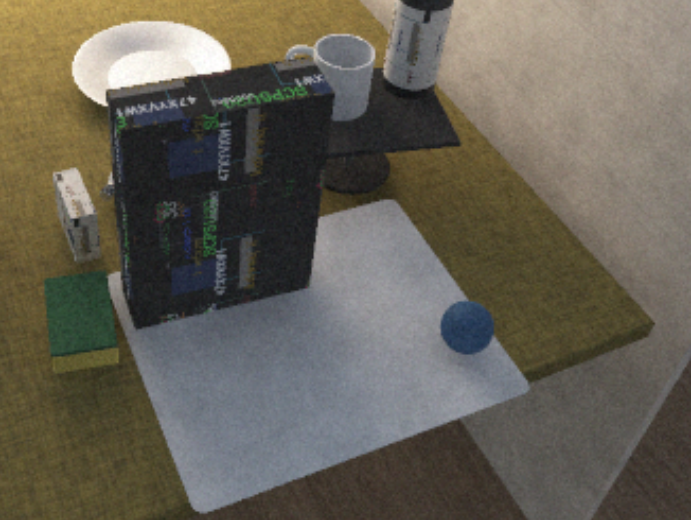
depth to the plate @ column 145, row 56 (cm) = 130.1
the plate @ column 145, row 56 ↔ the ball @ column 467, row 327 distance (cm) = 64.3
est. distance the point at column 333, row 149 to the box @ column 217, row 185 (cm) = 23.2
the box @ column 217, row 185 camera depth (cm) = 87.0
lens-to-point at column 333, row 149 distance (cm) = 106.7
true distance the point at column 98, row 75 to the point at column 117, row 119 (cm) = 50.9
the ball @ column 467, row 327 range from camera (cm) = 97.2
